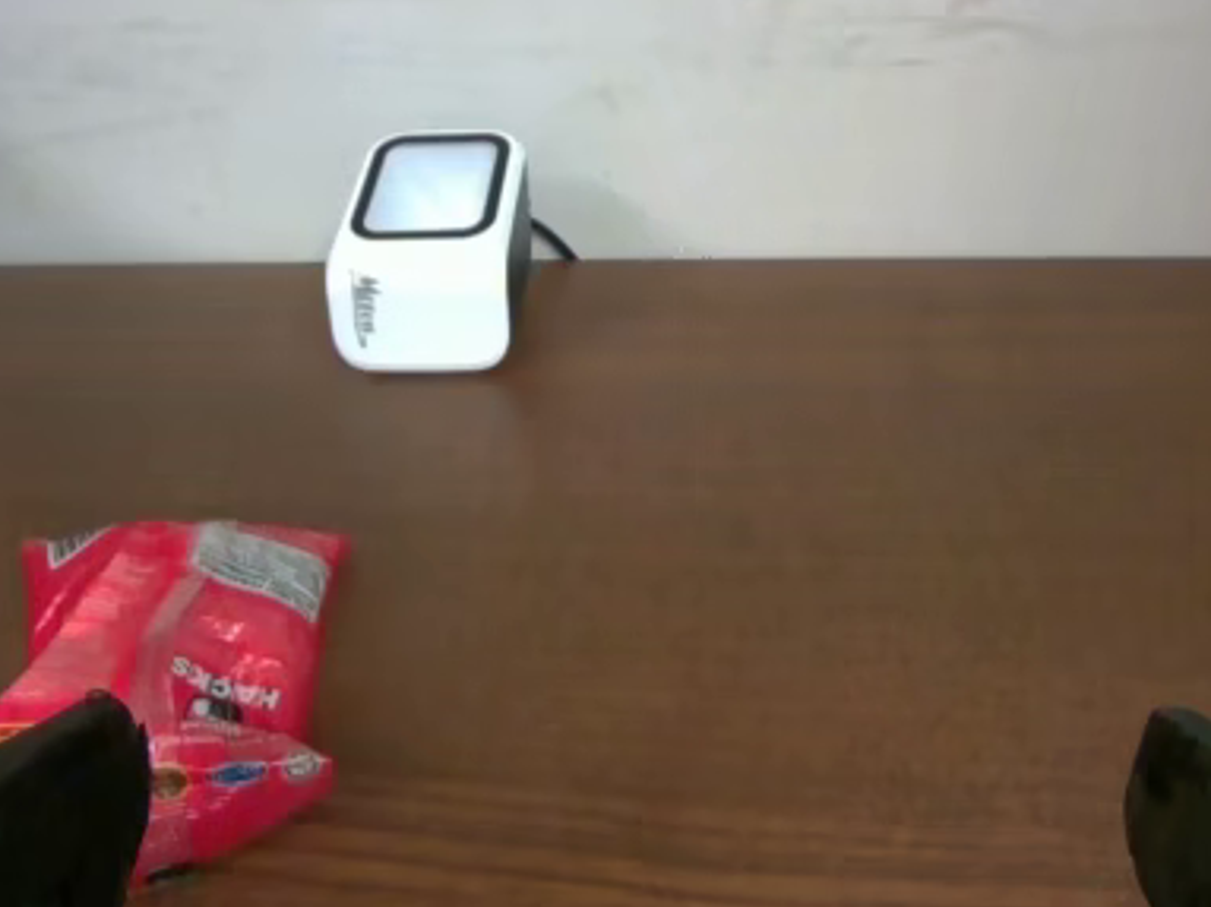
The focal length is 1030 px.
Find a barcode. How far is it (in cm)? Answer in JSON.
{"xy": [257, 567], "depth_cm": 33.4}
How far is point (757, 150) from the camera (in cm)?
59.7
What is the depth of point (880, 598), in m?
0.354
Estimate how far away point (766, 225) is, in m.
0.620
